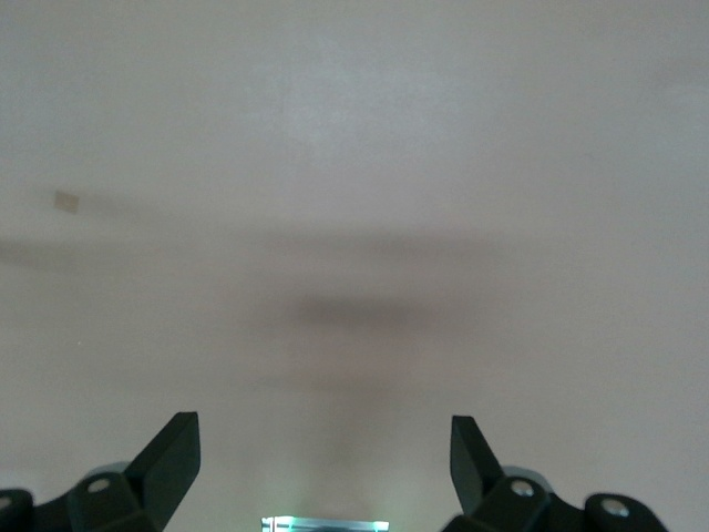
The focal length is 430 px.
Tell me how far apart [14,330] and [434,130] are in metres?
0.62

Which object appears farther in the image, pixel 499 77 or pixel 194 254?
pixel 194 254

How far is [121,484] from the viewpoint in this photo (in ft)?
0.36

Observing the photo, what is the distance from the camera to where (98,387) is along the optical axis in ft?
1.98

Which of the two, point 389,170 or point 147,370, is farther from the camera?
point 147,370

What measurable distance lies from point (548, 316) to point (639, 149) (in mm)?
234

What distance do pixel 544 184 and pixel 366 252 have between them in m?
0.24

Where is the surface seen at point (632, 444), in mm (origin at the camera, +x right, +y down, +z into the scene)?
(400, 258, 619)

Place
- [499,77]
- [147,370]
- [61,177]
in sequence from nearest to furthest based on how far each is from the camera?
[499,77] → [61,177] → [147,370]

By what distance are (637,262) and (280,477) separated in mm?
582

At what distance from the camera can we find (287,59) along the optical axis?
49.8cm

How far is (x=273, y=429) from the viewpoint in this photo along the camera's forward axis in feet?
2.02

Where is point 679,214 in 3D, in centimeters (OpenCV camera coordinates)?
(40.9, -6.8, 53.8)

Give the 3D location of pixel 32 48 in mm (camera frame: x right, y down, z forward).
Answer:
(-380, -257, 498)

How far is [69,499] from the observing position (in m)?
0.10

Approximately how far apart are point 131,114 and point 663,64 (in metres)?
0.63

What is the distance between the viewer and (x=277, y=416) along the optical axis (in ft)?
2.00

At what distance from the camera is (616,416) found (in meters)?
0.61

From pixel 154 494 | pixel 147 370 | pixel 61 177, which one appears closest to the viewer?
pixel 154 494

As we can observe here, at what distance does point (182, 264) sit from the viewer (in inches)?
22.00

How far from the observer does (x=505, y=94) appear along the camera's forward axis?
506 mm

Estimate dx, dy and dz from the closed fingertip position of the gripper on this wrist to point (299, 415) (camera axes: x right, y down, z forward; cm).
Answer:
(-7.1, 15.0, 44.6)

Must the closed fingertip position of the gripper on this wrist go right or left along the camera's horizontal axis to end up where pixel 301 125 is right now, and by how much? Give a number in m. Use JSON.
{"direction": "left", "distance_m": 0.056}

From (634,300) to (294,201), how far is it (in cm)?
46.7

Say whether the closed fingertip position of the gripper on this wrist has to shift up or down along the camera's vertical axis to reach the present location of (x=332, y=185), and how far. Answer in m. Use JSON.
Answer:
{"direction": "up", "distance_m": 0.162}

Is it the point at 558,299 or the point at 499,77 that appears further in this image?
the point at 558,299

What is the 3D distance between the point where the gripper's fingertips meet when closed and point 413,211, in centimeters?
40.7
